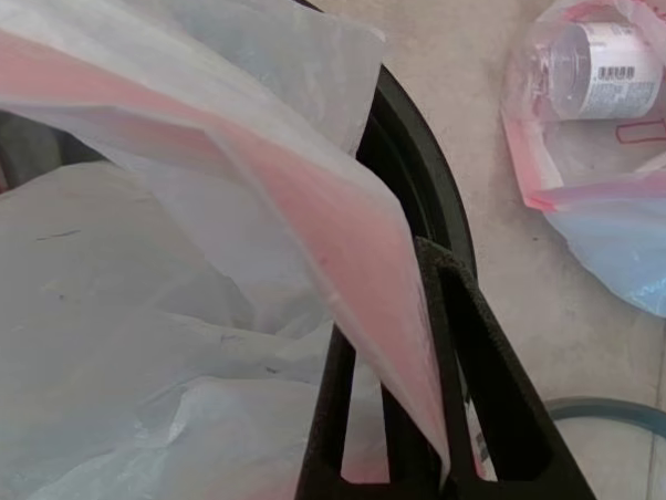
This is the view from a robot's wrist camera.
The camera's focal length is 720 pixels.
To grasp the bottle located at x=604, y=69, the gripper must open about 7.4 centimeters.
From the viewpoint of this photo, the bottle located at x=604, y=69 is 45.2 centimeters away.
